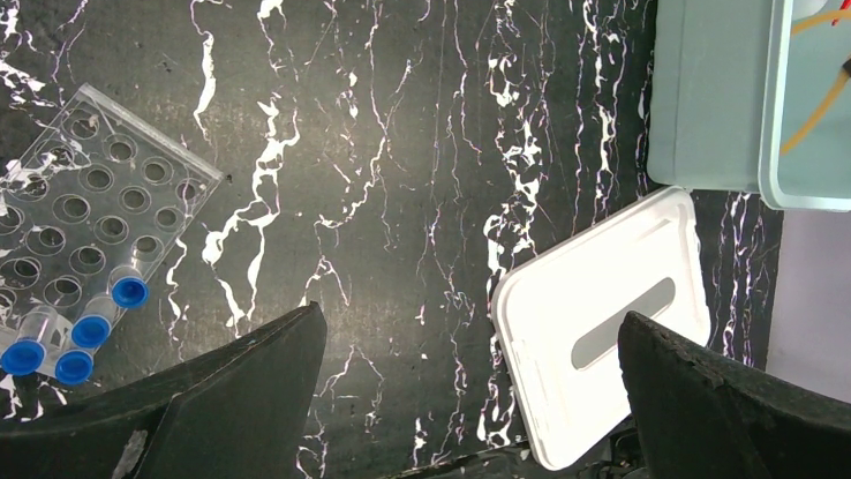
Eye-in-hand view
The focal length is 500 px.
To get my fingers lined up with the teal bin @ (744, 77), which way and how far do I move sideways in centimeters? right by 23.6
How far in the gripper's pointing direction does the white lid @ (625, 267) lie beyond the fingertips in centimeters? 23.8
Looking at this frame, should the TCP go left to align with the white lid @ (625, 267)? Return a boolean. false
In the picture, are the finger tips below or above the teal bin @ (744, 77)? below
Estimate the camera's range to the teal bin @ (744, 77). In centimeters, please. 43.0
